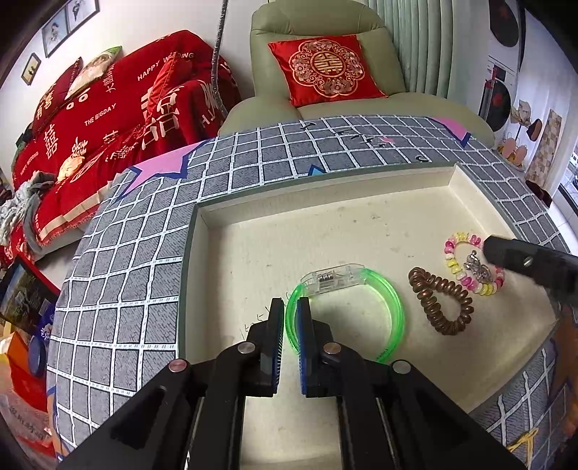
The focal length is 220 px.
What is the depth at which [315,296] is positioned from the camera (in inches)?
6.12

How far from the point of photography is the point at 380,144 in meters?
0.285

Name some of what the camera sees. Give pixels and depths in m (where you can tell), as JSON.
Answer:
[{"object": "red cushion", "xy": [325, 72], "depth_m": 0.677}, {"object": "cream tray", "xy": [325, 216], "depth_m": 0.202}, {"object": "green translucent bangle", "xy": [391, 307]}, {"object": "red-covered sofa", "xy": [108, 108]}, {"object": "brown coil hair tie", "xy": [442, 300]}]

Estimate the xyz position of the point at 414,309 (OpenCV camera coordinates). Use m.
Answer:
(0.089, 0.045, 0.139)

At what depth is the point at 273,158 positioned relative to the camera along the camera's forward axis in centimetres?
28.0

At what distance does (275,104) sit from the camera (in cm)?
63.2

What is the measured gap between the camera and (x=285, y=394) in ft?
0.384

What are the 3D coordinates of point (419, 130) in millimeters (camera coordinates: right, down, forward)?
(237, -215, 320)

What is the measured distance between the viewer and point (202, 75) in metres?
0.799

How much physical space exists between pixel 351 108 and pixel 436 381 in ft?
2.679

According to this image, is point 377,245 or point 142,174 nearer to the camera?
point 377,245

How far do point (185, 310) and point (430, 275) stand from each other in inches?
6.81

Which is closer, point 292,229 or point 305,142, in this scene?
point 292,229

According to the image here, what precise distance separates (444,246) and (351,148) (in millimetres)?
186

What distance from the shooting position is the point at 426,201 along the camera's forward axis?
20.4cm

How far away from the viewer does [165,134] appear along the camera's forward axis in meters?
0.609

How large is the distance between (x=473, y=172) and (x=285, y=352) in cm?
34.9

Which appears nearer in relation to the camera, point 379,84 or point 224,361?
point 224,361
